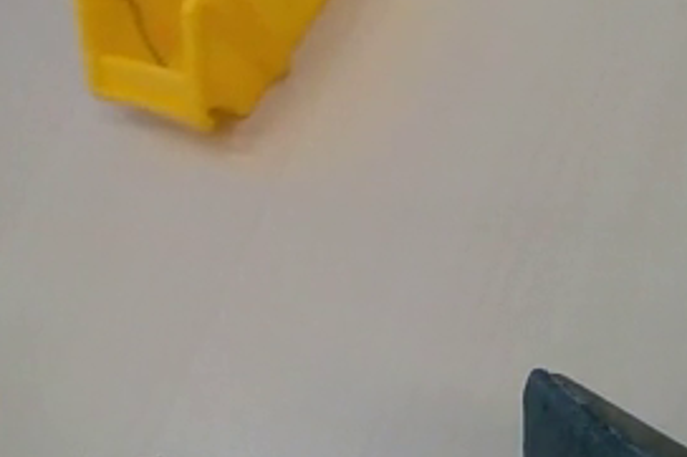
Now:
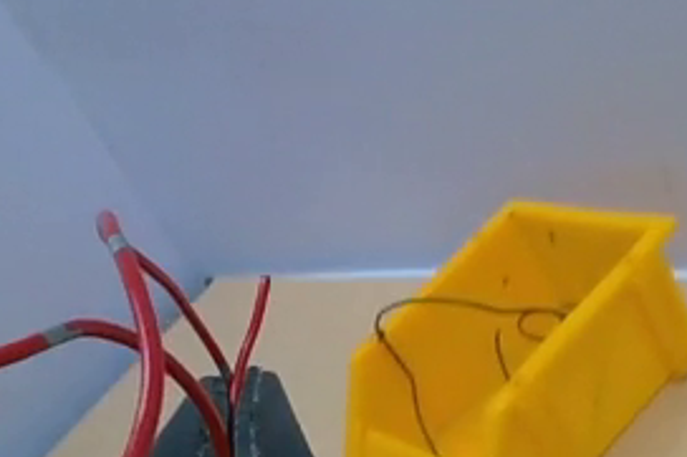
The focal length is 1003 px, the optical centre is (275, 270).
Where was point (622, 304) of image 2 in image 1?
out of view
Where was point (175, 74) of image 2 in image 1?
out of view
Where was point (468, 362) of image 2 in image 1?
out of view
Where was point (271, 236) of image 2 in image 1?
out of view
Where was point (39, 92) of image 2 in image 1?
out of view
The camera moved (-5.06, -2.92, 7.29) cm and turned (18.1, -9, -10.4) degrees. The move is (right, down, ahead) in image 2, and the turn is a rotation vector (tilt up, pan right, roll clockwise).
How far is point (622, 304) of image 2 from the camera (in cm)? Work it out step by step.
Match in image 1: out of view, so can't triangulate
Depth ≈ 47.1 cm
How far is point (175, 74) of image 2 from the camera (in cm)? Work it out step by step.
Match in image 1: out of view, so can't triangulate
Depth ≈ 75.7 cm
